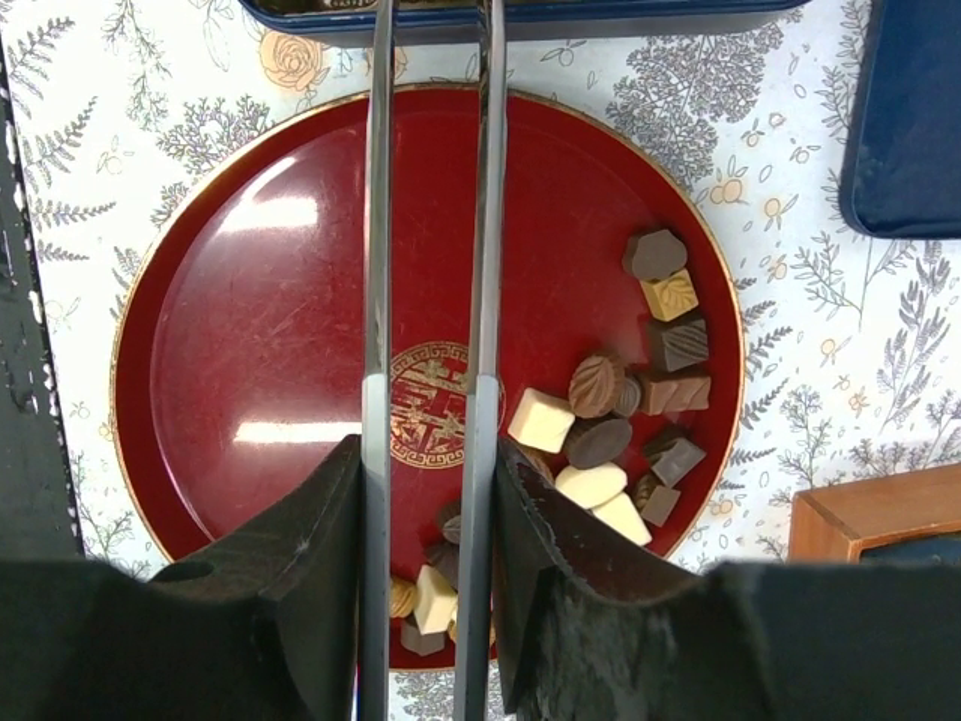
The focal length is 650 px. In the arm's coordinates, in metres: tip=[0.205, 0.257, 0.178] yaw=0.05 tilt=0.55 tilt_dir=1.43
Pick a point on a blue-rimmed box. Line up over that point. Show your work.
Blue-rimmed box: at (526, 29)
Going straight down, the gripper lands at: (390, 290)
Offset right in the picture ≈ 0.056 m
Offset up in the picture ≈ 0.110 m
Picture right, in the arm's axes = (cos(yaw), sin(yaw)) = (cos(0.05), sin(0.05)) = (0.999, 0.050)
Picture up, in the arm's axes = (-sin(yaw), cos(yaw)) = (-0.050, 0.999)
Move = offset right × picture right + offset up × picture up = 0.056 × (0.999, 0.050) + 0.110 × (-0.050, 0.999) = (0.050, 0.113) m
Goal = tip + move = (0.205, 0.257) + (0.050, 0.113) = (0.255, 0.370) m
Distance to move = √(0.050² + 0.113²) = 0.124 m
Already lined up (within 0.02 m)? 0.124 ≥ 0.02, so no
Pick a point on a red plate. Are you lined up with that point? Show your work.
Red plate: at (237, 341)
Going straight down, the gripper lands at: (390, 290)
Offset right in the picture ≈ -0.073 m
Offset up in the picture ≈ -0.022 m
Picture right, in the arm's axes = (cos(yaw), sin(yaw)) = (cos(0.05), sin(0.05)) = (0.999, 0.050)
Picture up, in the arm's axes = (-sin(yaw), cos(yaw)) = (-0.050, 0.999)
Move = offset right × picture right + offset up × picture up = -0.073 × (0.999, 0.050) + (-0.022) × (-0.050, 0.999) = (-0.072, -0.026) m
Goal = tip + move = (0.205, 0.257) + (-0.072, -0.026) = (0.133, 0.231) m
Distance to move = √((-0.072)² + (-0.026)²) = 0.077 m
Lined up (within 0.02 m)? 0.077 ≥ 0.02, so no
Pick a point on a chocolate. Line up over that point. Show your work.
Chocolate: at (653, 262)
Going straight down, the gripper lands at: (390, 290)
Offset right in the picture ≈ 0.123 m
Offset up in the picture ≈ 0.014 m
Picture right, in the arm's axes = (cos(yaw), sin(yaw)) = (cos(0.05), sin(0.05)) = (0.999, 0.050)
Picture up, in the arm's axes = (-sin(yaw), cos(yaw)) = (-0.050, 0.999)
Move = offset right × picture right + offset up × picture up = 0.123 × (0.999, 0.050) + 0.014 × (-0.050, 0.999) = (0.122, 0.020) m
Goal = tip + move = (0.205, 0.257) + (0.122, 0.020) = (0.327, 0.277) m
Distance to move = √(0.122² + 0.020²) = 0.124 m
Already lined up (within 0.02 m)? 0.124 ≥ 0.02, so no
